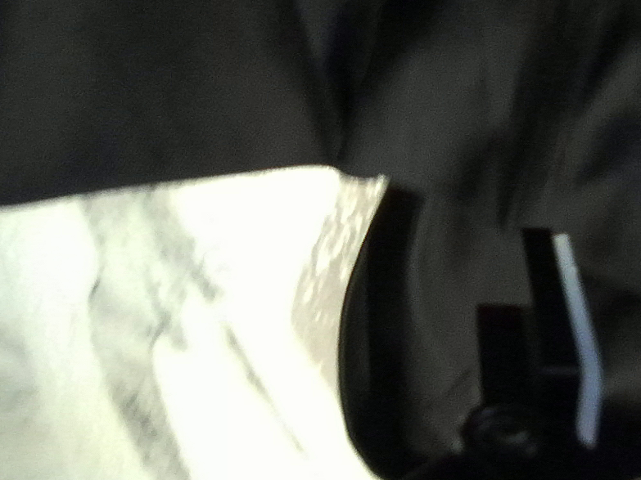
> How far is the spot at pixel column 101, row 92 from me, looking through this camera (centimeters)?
22.6 centimeters
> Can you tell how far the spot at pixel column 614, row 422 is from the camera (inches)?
10.4 inches
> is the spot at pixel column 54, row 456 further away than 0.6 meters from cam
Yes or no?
No
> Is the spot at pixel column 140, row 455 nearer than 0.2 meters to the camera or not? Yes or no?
No
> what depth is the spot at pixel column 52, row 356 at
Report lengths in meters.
0.284 meters
